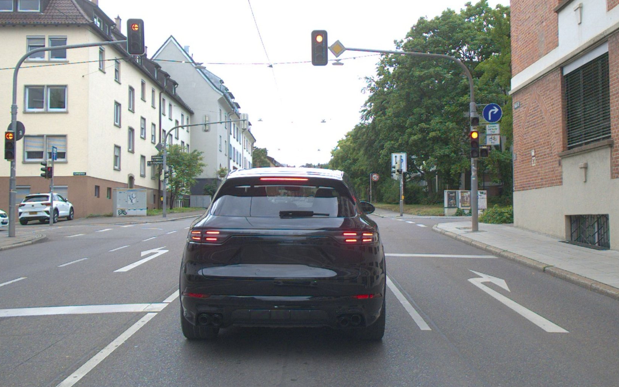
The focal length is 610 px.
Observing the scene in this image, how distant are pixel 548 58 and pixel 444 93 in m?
31.2

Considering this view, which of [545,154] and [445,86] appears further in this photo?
[445,86]

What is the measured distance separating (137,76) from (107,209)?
11.9m

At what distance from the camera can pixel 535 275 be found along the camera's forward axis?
428 inches

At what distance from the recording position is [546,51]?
55.3 feet

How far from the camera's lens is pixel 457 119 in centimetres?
4538

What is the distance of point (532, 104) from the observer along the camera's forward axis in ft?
59.5

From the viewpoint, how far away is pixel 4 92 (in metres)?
37.4

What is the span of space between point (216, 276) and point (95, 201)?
35.3m

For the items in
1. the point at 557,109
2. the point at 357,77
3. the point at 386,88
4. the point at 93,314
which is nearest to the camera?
the point at 93,314

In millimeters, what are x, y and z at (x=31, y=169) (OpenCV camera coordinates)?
(-16633, -1352, 37274)

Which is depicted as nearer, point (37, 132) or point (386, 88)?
point (37, 132)

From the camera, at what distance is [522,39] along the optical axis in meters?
18.9

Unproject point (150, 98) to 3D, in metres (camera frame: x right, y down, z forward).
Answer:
(-13.24, -7.51, 51.23)

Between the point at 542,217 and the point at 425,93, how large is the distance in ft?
96.5

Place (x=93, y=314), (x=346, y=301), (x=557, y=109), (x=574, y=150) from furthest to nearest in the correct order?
(x=557, y=109) > (x=574, y=150) > (x=93, y=314) > (x=346, y=301)

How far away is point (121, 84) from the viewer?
142 ft

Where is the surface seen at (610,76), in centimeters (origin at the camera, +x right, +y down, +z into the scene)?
(673, -248, 1344)

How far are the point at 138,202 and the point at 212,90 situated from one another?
31.8 m

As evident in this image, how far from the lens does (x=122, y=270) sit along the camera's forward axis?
37.3 ft

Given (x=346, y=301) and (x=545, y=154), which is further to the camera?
(x=545, y=154)

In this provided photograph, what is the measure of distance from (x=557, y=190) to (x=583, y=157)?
1801mm

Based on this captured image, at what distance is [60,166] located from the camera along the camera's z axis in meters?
37.3
